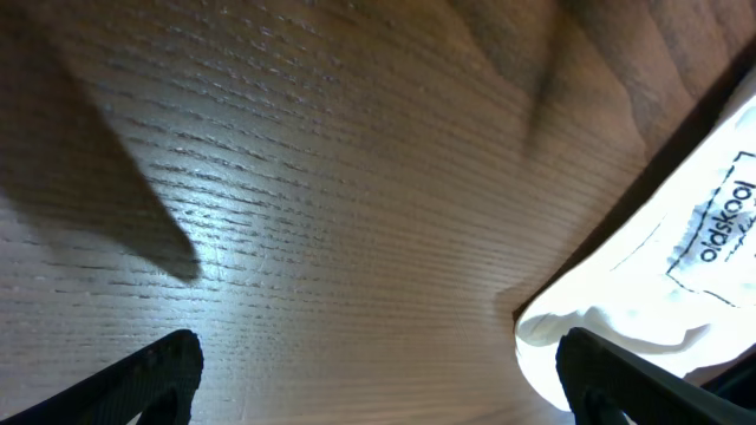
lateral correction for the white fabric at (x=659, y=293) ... right
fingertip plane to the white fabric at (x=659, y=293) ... 69 mm
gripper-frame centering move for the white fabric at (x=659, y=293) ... right: 128 mm, down: 37 mm
